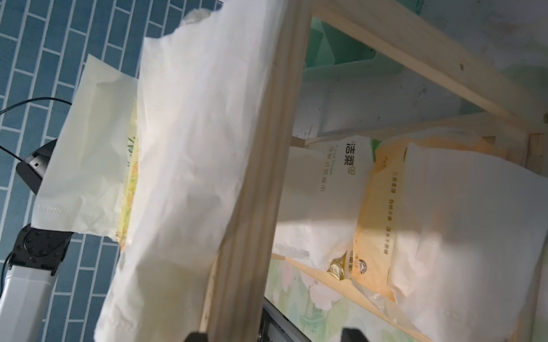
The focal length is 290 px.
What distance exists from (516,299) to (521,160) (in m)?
0.088

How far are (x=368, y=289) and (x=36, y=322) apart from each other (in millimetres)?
483

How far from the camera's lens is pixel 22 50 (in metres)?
0.653

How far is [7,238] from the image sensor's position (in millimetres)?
651

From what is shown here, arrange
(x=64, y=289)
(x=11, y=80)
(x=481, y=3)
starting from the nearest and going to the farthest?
(x=481, y=3) → (x=11, y=80) → (x=64, y=289)

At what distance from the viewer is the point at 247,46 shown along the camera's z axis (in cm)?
10.2

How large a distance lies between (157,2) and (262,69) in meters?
0.826

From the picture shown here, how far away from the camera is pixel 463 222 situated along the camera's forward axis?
176 mm

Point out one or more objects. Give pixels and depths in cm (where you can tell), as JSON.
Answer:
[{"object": "top board", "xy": [251, 220], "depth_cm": 10.7}, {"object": "orange-yellow pack", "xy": [377, 220], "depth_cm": 21.0}, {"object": "white pack", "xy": [322, 199]}]

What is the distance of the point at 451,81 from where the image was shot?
15.5 cm

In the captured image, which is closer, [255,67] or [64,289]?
[255,67]

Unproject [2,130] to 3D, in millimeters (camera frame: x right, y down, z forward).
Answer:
(-610, -85, 639)

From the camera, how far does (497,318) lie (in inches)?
7.24

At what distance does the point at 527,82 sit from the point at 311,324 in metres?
0.346

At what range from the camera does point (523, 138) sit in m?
0.210

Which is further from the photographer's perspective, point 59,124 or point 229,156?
point 59,124

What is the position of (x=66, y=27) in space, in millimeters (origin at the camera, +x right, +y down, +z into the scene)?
(-498, -321, 687)

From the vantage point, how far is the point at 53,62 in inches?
26.77
